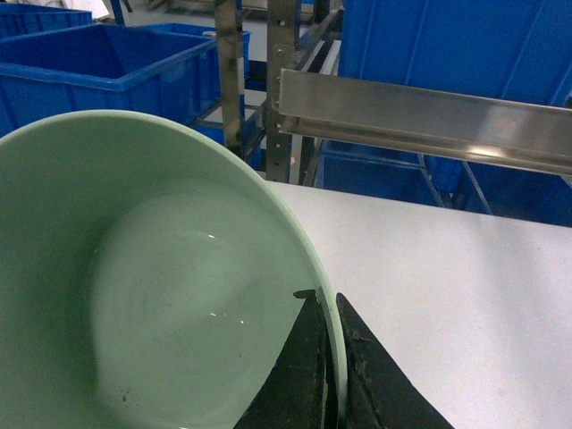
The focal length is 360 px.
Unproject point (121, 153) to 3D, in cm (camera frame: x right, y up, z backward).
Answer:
(-4.5, 1.8, -9.4)

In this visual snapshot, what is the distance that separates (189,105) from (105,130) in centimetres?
86.0

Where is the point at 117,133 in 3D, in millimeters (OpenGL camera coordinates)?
(-41, 21, -83)

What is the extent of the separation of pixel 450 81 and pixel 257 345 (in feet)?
1.694

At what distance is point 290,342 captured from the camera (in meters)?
0.075

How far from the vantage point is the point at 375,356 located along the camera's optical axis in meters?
0.073

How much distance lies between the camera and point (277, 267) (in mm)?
110

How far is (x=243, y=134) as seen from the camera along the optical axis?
76.6 cm

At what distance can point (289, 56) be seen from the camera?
2.082 feet

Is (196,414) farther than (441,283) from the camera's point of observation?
No

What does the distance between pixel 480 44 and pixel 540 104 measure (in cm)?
12.7

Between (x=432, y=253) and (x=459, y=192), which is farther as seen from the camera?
(x=459, y=192)

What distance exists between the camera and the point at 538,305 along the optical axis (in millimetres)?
486

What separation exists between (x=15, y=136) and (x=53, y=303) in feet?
0.225

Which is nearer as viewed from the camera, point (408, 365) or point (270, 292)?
point (270, 292)

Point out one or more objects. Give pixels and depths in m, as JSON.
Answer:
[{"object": "big blue crate", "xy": [447, 46], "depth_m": 0.481}, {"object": "white table", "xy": [465, 296], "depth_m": 0.489}, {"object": "pale green bowl", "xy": [153, 286], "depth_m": 0.128}]

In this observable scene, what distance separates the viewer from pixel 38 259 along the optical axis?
118 millimetres

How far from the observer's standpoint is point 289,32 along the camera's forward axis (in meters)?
0.609
